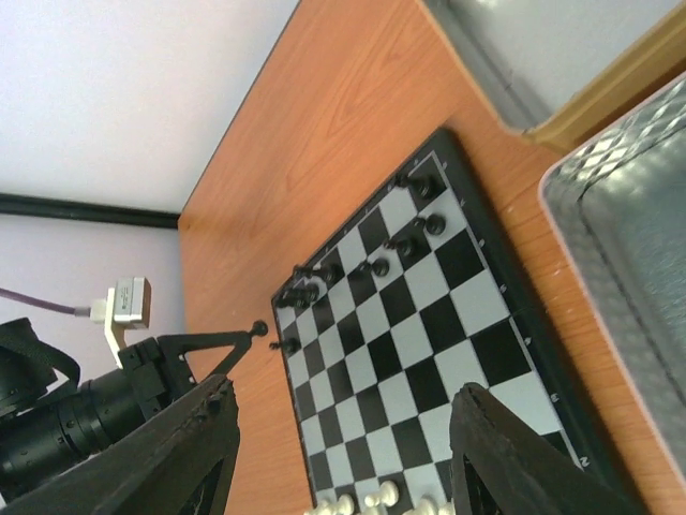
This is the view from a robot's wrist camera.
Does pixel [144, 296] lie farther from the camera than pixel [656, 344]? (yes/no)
Yes
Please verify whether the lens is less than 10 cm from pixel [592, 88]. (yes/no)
No
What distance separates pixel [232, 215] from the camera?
63.6 cm
